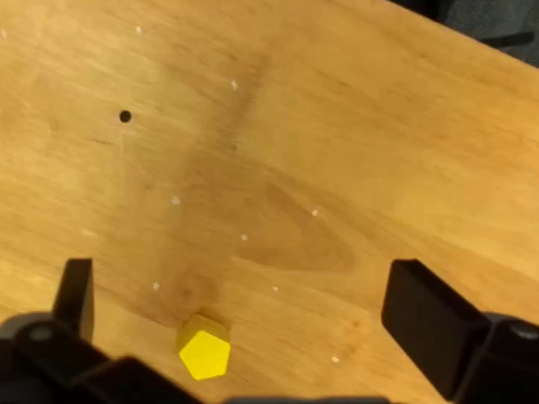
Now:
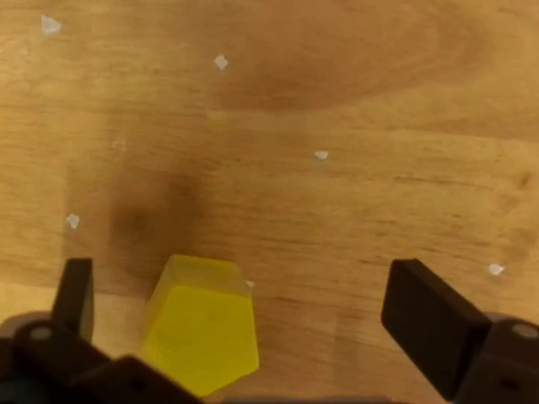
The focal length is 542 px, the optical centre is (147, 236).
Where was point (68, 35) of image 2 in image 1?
[182, 206]
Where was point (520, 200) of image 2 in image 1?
[352, 332]
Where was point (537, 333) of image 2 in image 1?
on the gripper
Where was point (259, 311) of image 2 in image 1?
[227, 350]
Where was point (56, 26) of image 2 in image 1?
[178, 200]
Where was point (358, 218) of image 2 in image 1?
[283, 320]
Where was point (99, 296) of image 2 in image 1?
[155, 322]
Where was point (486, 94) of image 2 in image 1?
[349, 283]
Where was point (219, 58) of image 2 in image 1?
[243, 235]
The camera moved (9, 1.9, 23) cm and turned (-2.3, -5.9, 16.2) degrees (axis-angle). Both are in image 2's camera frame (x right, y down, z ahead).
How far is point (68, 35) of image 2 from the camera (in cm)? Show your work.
Same point in image 1: (182, 206)
Lens distortion: small
Without the rotation = (182, 206) rotated by (2.3, 5.9, -16.2) degrees = (225, 167)
Parallax in x = 225 − 68 = 157 px
Pixels from centre = 225 − 147 = 78 px
Depth = (focal length × move right − pixels from centre × move ahead) / parallax = (542 × 9 − 78 × 23) / 157 = (4878 − 1794) / 157 = 3084 / 157 = 19.6 cm
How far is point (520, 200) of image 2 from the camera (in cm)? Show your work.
Same point in image 1: (352, 332)
Lens distortion: small
Without the rotation = (352, 332) rotated by (2.3, 5.9, -16.2) degrees = (434, 242)
Parallax in x = 434 − 520 = -86 px
Pixels from centre = 434 − 147 = 287 px
Depth = (focal length × move right − pixels from centre × move ahead) / parallax = (542 × 9 − 287 × 23) / (-86) = (4878 − 6601) / (-86) = -1723 / (-86) = 20.0 cm
